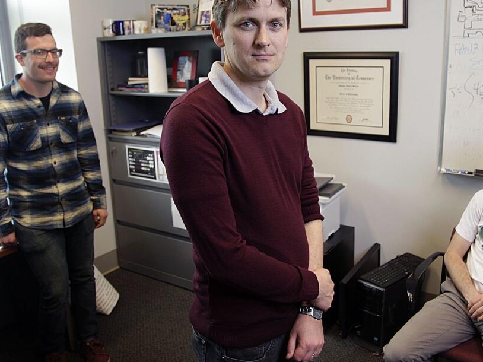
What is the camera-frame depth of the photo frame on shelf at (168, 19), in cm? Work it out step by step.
Edges: (151, 17), (190, 17)
Physical span across the line of sight ≈ 24.5 cm
Apparent span = 190 - 151 = 39 px
Focal length ≈ 480 px
Distance = focal length × physical span / apparent span = 480 × 24.5 / 39 = 301.5 cm
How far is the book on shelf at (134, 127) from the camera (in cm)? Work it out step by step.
Edges: (108, 132), (161, 123)
Physical span across the line of sight ≈ 34.3 cm
Apparent span = √((161 - 108)² + (132 - 123)²) = 54 px
Distance = focal length × physical span / apparent span = 480 × 34.3 / 54 = 304.9 cm
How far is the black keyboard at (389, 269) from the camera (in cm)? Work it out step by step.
Edges: (360, 279), (424, 259)
Physical span across the line of sight ≈ 34.4 cm
Apparent span = √((424 - 360)² + (279 - 259)²) = 67 px
Distance = focal length × physical span / apparent span = 480 × 34.4 / 67 = 246.4 cm
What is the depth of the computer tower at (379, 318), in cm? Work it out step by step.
Edges: (371, 275), (371, 347)
Physical span across the line of sight ≈ 35.4 cm
Apparent span = 347 - 275 = 72 px
Distance = focal length × physical span / apparent span = 480 × 35.4 / 72 = 236.0 cm
